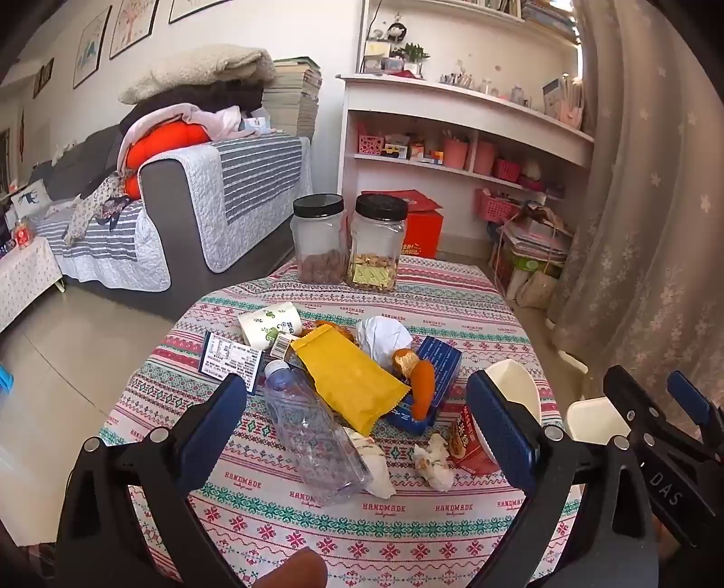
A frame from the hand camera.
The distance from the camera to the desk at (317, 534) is 18.4 centimetres.
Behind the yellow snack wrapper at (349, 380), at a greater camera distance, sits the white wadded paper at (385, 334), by 5.8 centimetres.
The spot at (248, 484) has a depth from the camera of 21.8 centimetres.
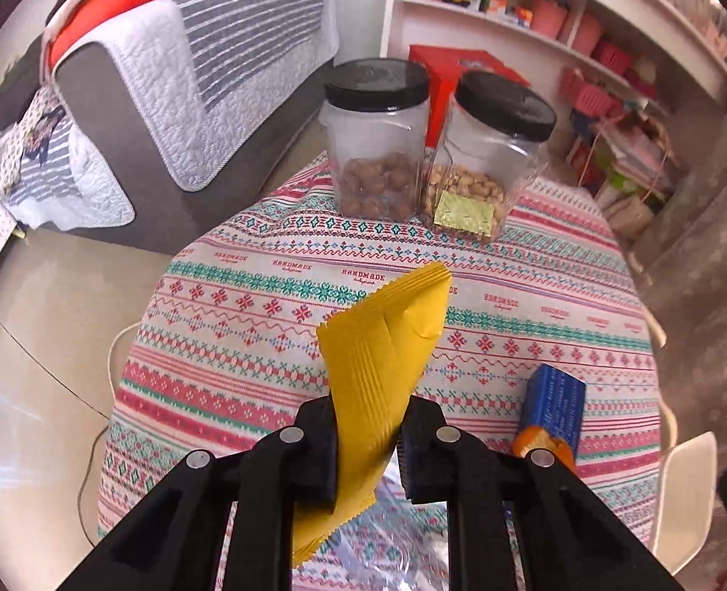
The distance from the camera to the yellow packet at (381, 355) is 8.9 centimetres.
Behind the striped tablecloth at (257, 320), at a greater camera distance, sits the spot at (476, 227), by 4.7 centimetres.
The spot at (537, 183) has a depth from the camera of 37.8 centimetres.
